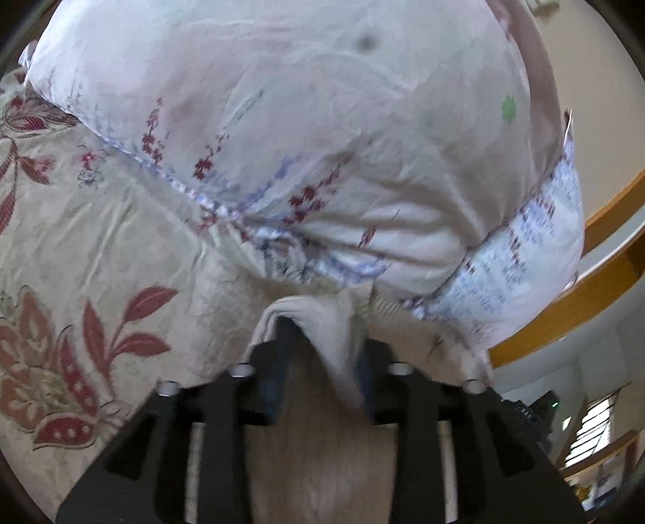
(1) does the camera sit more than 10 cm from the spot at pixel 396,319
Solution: Yes
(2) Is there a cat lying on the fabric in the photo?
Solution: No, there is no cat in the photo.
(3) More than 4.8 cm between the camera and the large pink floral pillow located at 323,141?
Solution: Yes
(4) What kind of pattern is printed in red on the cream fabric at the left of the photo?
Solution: Floral
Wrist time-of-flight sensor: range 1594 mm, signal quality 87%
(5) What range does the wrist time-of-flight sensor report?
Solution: The sensor reports a range of 1594 mm.
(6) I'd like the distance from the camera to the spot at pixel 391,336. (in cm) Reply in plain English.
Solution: That's 25.0 cm.
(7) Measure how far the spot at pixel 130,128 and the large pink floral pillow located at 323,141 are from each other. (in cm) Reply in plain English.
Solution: Somewhere around 11.2 cm.
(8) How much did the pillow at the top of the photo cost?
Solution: The photo can't show its price.
